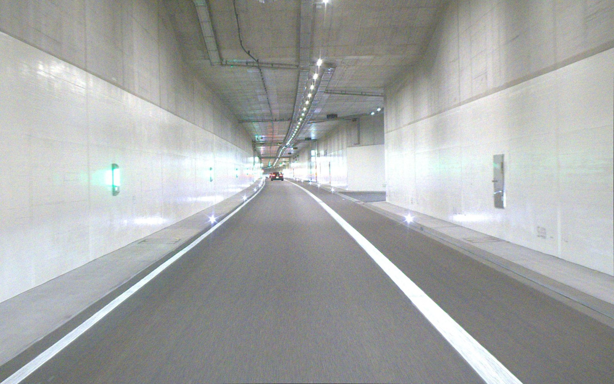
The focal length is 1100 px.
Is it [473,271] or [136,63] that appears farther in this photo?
[136,63]

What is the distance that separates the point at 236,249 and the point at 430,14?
1269 cm

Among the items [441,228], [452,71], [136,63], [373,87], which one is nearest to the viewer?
[136,63]

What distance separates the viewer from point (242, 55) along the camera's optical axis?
34101 mm

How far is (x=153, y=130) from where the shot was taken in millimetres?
24315

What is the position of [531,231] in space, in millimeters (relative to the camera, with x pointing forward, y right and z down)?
(20573, 4242, 809)

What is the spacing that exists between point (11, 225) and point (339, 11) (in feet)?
62.4

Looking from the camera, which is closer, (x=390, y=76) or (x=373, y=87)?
(x=390, y=76)

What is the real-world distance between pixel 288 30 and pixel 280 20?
0.97m

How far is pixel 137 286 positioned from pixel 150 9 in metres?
11.5

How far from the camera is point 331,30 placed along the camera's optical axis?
104 ft

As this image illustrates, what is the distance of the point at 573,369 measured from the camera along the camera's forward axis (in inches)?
323

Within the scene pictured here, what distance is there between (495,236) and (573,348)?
1349 centimetres

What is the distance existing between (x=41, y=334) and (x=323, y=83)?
36476 millimetres

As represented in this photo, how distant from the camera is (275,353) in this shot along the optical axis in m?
9.01

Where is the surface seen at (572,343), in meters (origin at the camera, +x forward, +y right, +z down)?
(9.38, 2.29, 1.32)

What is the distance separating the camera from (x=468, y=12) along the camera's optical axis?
2740 centimetres

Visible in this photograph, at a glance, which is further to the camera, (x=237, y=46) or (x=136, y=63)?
(x=237, y=46)

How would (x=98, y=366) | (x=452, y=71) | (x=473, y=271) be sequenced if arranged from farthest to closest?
(x=452, y=71) → (x=473, y=271) → (x=98, y=366)

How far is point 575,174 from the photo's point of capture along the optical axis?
55.8 ft

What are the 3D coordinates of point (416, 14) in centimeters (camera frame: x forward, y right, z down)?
(3049, 309, -479)

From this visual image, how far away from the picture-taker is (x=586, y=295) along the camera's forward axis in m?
12.7

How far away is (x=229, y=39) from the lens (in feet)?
106
